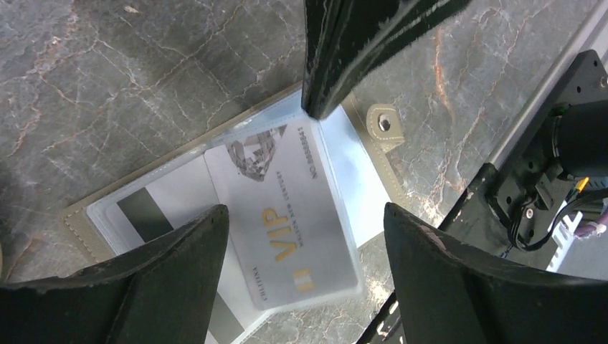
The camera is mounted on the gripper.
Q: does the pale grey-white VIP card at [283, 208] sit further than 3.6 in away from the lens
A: Yep
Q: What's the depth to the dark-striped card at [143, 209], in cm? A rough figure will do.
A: Approx. 14 cm
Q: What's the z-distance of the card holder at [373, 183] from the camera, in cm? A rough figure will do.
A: Approx. 20 cm
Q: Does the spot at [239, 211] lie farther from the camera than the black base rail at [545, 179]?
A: Nope
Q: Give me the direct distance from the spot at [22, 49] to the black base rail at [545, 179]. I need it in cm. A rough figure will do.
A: Approx. 35 cm
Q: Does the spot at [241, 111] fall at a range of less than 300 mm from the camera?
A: Yep
